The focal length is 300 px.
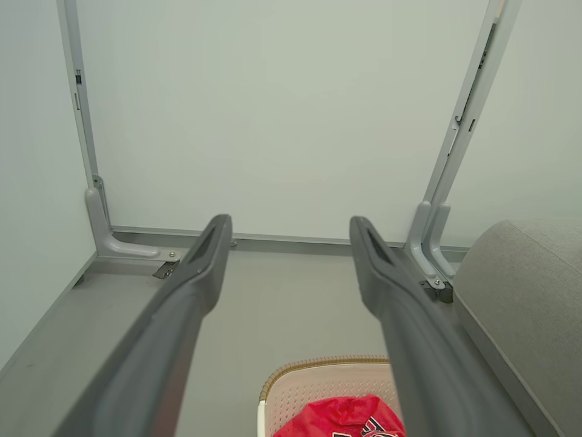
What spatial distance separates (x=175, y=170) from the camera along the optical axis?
79.2 cm

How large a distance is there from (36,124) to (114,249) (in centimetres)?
35.1

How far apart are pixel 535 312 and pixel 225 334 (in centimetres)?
61.4

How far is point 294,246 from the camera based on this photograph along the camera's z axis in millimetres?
1029

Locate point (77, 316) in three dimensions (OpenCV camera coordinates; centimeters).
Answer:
(-49.6, 22.9, 67.0)

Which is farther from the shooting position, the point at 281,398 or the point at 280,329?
the point at 280,329

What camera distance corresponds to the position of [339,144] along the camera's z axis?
2.661 feet

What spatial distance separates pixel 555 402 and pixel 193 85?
933mm

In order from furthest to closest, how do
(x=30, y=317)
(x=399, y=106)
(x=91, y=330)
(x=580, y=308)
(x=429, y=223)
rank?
(x=429, y=223)
(x=399, y=106)
(x=91, y=330)
(x=30, y=317)
(x=580, y=308)

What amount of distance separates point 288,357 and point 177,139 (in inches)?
23.33

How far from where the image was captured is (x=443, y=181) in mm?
900

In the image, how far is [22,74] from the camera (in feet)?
1.433

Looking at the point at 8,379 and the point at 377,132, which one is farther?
the point at 377,132

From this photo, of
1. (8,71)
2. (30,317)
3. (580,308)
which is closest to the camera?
(8,71)

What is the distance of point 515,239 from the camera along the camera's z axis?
2.030 ft

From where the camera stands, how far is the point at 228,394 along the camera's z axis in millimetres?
571

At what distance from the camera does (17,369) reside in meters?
0.543

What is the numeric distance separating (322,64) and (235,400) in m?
0.755

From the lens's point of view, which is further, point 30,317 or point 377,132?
point 377,132

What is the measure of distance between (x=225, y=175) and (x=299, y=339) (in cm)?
46.4

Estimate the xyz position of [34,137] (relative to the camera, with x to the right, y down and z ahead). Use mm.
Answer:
(-444, -140, 483)

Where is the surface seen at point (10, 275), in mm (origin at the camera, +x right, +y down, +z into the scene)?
(-459, 93, 457)

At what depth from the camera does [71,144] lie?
0.589m
